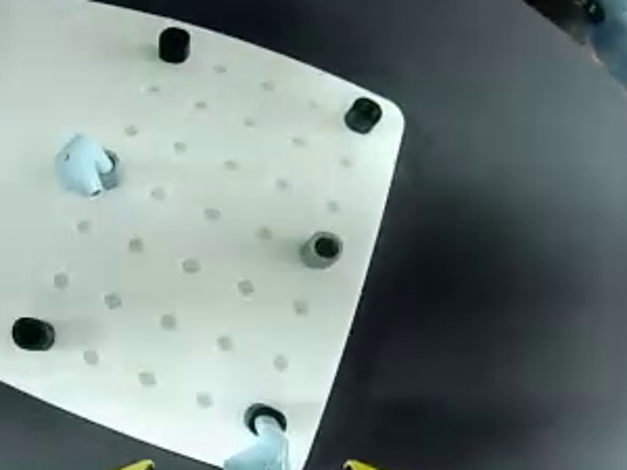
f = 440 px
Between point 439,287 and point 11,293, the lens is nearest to point 11,293.
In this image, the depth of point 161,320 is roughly 136mm.
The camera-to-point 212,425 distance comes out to 131mm.
